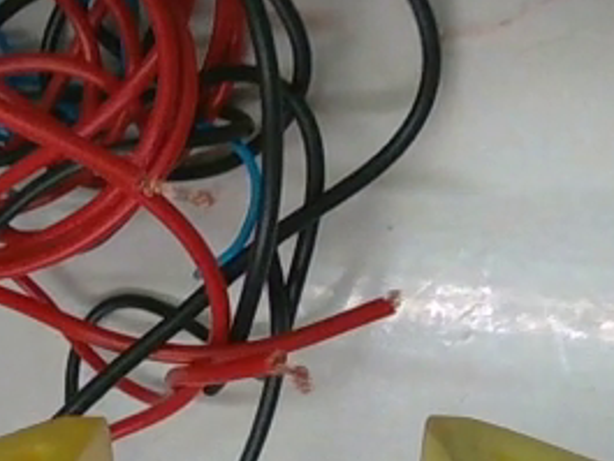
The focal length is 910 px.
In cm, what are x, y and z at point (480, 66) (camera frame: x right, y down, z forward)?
(2.9, -2.8, 15.2)

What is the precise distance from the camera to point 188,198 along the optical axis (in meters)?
0.188

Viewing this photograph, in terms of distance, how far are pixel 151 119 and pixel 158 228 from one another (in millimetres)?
56

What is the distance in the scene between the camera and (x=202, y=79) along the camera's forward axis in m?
0.160

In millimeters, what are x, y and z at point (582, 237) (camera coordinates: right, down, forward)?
(46, 1, 156)

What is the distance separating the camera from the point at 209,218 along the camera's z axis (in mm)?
190

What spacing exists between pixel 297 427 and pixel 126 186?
3.15 inches

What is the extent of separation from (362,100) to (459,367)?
0.177 feet

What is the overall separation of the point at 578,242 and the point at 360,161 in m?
0.040

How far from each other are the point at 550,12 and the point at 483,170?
1.17 inches

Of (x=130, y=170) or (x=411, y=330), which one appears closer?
(x=130, y=170)

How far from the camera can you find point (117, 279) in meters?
0.210

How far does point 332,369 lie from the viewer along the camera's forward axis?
7.53 inches

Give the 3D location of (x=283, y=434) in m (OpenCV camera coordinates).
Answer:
(-0.005, 0.044, 0.204)

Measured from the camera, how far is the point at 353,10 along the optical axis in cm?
15.8

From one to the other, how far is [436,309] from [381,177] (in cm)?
2.7

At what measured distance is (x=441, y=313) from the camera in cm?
17.4

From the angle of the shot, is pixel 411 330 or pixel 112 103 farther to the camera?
pixel 411 330

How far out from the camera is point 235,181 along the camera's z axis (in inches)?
7.20

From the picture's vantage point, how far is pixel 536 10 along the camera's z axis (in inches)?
5.68
